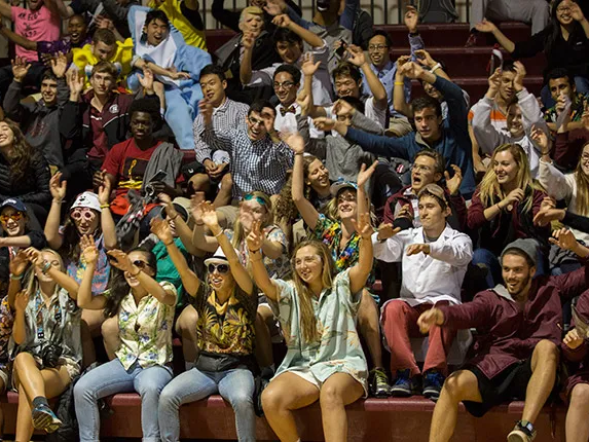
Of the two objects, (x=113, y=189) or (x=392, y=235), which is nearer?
(x=392, y=235)

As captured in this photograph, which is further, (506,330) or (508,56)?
(508,56)

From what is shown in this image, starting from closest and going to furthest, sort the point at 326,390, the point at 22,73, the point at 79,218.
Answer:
the point at 326,390 → the point at 79,218 → the point at 22,73

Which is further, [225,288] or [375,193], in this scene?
[375,193]

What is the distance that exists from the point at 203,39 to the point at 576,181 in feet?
11.7

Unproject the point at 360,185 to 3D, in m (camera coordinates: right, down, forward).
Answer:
(0.35, -0.19, 6.56)

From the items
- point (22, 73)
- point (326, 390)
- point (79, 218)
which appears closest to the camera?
point (326, 390)

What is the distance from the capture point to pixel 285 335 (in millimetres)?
6481

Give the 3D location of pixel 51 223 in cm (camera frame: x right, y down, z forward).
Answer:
(-147, 2, 756)

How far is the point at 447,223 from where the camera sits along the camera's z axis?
691 cm

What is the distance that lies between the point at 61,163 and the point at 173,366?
213cm

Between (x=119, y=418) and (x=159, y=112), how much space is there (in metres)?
2.49

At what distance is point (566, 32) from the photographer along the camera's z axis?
9226 millimetres

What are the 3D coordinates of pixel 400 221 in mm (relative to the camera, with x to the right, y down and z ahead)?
(592, 3, 7003)

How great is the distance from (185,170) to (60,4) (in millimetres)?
2892

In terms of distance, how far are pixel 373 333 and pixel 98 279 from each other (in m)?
1.75

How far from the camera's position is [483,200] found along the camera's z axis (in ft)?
23.8

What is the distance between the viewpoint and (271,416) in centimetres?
630

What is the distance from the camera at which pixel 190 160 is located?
863 centimetres

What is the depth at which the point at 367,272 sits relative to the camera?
20.8ft

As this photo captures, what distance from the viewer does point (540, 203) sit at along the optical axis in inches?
279

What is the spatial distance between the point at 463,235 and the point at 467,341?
1.85ft

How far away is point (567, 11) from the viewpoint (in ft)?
30.1
